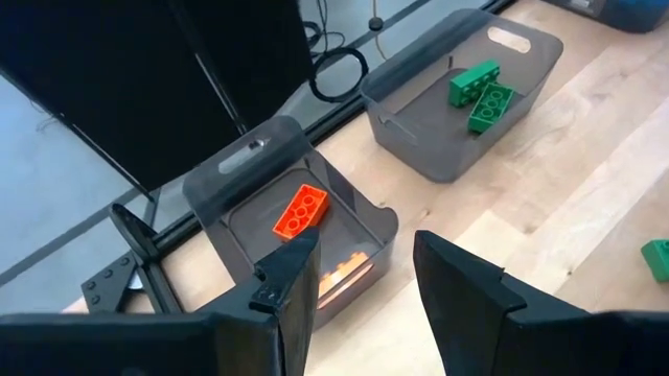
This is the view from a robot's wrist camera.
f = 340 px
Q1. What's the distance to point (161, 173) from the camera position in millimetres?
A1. 1489 mm

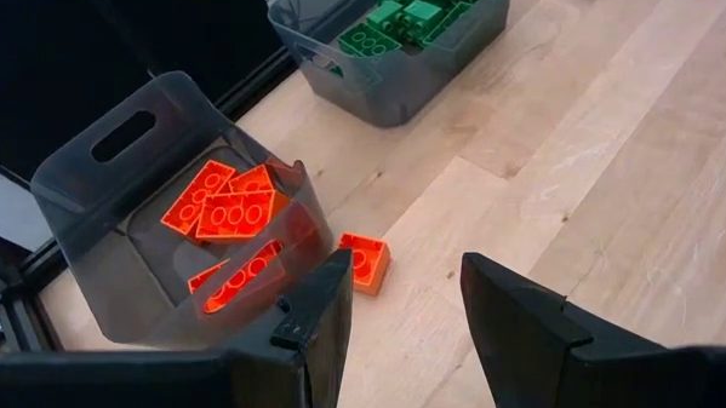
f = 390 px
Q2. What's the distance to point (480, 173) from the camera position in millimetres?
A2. 290 mm

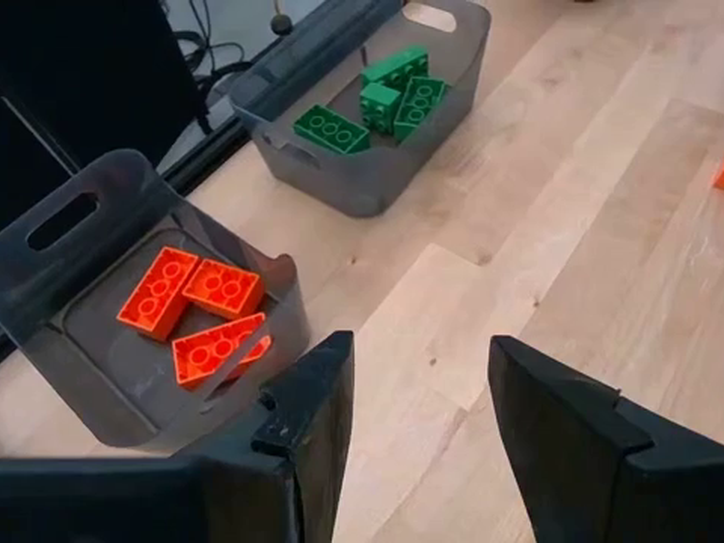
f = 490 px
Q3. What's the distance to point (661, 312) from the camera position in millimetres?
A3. 325 mm

